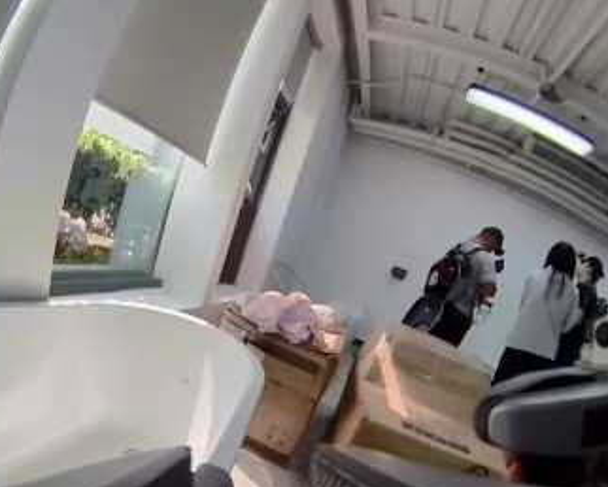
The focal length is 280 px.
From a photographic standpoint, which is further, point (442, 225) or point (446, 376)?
point (442, 225)

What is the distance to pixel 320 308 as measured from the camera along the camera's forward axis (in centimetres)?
131.1

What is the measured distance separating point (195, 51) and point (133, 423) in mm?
1414

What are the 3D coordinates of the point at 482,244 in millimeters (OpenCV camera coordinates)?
(1447, -44, 2202)

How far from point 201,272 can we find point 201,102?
0.791 metres

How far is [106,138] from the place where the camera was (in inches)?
38.23

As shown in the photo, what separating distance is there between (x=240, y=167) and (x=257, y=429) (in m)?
1.174

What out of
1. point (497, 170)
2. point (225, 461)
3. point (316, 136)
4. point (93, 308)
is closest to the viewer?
point (225, 461)

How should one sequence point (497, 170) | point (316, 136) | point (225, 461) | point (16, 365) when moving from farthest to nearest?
point (497, 170), point (316, 136), point (16, 365), point (225, 461)

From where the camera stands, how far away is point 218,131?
1383mm

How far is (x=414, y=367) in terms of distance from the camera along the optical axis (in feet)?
3.526

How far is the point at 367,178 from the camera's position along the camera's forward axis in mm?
3509

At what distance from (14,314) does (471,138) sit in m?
3.730

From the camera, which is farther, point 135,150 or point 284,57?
point 284,57

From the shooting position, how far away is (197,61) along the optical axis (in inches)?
42.66

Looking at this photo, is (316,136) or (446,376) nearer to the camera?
(446,376)

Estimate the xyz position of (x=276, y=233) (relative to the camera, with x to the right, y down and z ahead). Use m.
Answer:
(-0.202, -0.081, 2.150)

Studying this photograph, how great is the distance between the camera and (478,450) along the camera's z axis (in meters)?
0.704

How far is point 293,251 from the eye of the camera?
268.4 cm

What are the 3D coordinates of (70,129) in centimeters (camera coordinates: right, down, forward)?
(-52.2, -30.0, 53.1)

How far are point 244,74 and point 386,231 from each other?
2468 mm

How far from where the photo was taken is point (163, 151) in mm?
1306

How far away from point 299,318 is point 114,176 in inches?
37.97
